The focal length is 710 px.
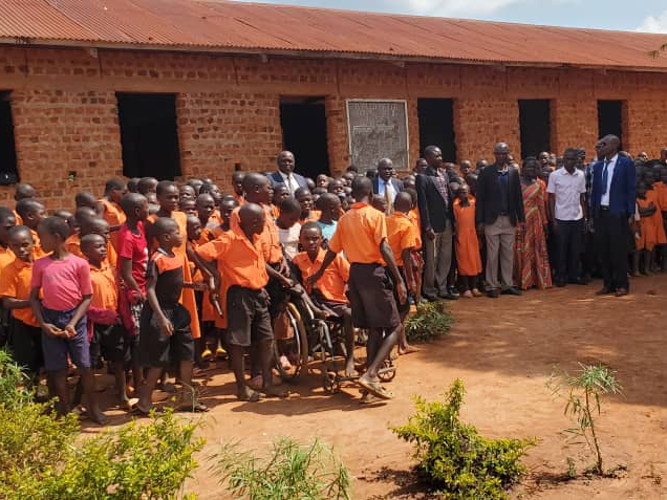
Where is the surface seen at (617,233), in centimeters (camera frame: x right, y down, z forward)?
(318, -19, 770)

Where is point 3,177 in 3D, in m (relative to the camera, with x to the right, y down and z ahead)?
(-4.50, -0.99, 10.20)

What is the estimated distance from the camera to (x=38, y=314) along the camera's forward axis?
14.6 ft

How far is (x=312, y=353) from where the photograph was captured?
5.75 meters

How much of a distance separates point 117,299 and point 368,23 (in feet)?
36.3

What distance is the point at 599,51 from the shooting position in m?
15.3

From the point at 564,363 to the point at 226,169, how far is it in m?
7.28

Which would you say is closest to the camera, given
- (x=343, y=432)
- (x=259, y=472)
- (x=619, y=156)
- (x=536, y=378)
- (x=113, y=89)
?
(x=259, y=472)

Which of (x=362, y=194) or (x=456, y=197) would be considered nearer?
(x=362, y=194)

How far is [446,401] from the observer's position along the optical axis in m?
4.20

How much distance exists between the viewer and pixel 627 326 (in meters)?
6.37

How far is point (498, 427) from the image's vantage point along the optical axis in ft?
13.7

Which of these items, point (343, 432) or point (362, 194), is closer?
point (343, 432)

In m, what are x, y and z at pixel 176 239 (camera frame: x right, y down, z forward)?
(-1.01, -0.07, 4.74)

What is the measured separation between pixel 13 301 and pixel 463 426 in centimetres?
298

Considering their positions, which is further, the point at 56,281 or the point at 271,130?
the point at 271,130

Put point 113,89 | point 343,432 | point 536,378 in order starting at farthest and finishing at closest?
point 113,89, point 536,378, point 343,432

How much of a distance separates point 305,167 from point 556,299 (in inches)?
354

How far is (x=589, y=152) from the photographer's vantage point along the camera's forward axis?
47.5 ft

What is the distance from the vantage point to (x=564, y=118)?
561 inches

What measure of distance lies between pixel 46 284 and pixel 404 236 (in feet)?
8.33

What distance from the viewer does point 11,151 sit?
15512mm

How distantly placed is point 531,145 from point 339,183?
11.9m
